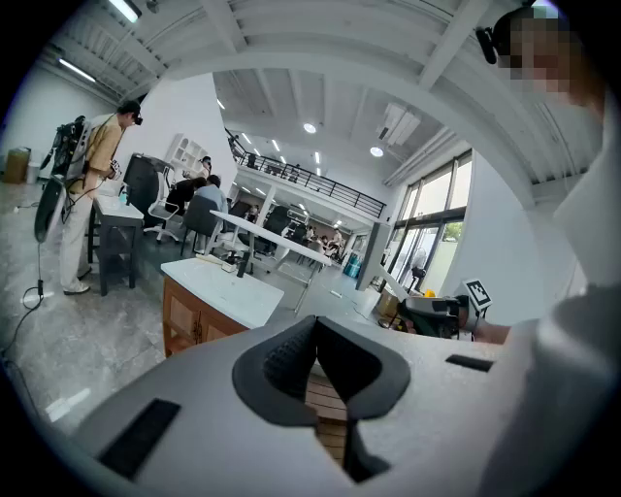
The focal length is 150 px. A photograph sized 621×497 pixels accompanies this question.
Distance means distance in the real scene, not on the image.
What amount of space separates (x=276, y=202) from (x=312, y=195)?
2015mm

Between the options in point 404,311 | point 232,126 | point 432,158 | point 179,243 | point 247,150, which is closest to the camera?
point 404,311

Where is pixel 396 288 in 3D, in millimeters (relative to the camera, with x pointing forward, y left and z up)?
(262, -166, -86)

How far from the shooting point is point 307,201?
6421 mm

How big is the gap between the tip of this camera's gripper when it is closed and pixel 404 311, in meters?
0.213

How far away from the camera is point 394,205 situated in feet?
17.298

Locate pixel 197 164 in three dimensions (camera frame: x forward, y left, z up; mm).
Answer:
(2851, 2904, 2048)

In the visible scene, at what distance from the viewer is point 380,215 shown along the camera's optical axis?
6.046 metres

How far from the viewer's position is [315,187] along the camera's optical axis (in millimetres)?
6247

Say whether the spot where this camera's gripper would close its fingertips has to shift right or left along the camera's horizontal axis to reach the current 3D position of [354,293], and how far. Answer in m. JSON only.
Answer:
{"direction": "right", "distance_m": 1.005}

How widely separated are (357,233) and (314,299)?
16.212 ft

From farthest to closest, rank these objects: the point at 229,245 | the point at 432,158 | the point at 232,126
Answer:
the point at 232,126
the point at 432,158
the point at 229,245

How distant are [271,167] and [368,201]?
4.663 metres

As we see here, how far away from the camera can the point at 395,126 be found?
3.352m

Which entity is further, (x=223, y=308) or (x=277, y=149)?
(x=277, y=149)

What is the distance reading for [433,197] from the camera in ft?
11.279

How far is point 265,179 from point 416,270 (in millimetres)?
6366

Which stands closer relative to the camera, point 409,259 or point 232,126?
point 409,259

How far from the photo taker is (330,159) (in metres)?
5.748

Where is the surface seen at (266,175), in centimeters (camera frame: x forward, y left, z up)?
(592.3, 203.6, 309.8)

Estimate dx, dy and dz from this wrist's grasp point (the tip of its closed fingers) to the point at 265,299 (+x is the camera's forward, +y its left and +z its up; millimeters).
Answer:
(649, 268, -243)

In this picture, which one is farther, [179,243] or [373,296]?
[373,296]

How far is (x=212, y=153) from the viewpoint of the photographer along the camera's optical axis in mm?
3121

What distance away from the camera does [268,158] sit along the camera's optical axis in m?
6.026

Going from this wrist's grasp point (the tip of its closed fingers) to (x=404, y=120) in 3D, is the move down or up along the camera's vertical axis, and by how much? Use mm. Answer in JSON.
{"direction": "up", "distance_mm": 3566}

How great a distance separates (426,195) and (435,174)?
755 mm

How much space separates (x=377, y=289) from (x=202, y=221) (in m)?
4.890
